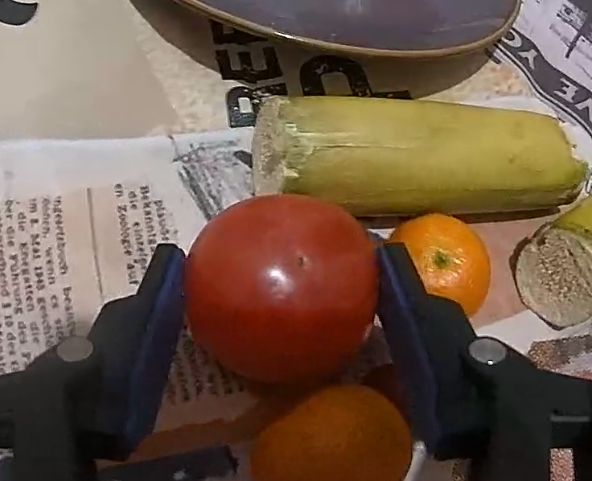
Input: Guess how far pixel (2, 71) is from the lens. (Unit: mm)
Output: approx. 146 mm
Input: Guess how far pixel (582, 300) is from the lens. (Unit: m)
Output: approx. 0.142 m
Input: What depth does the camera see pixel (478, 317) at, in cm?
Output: approx. 15.0 cm
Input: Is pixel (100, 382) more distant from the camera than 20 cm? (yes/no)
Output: no
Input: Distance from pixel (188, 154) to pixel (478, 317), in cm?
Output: approx. 10.6 cm
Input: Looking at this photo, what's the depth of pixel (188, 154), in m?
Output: approx. 0.154 m
